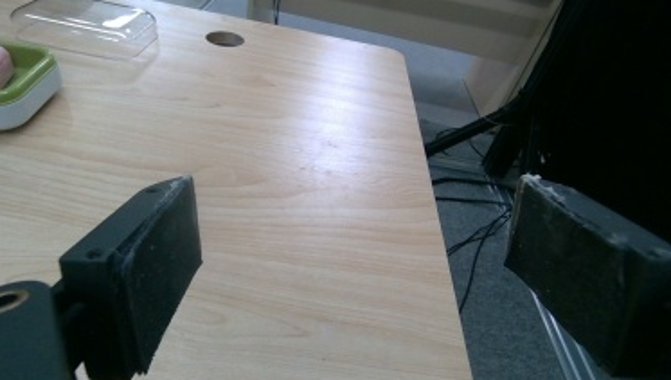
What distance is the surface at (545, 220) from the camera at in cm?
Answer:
8.5 centimetres.
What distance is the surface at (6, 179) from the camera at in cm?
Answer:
27.2 centimetres.
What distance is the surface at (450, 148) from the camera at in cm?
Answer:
160.4 centimetres.
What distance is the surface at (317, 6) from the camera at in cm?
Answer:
145.1 centimetres.
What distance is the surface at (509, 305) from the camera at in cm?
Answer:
109.3 centimetres.
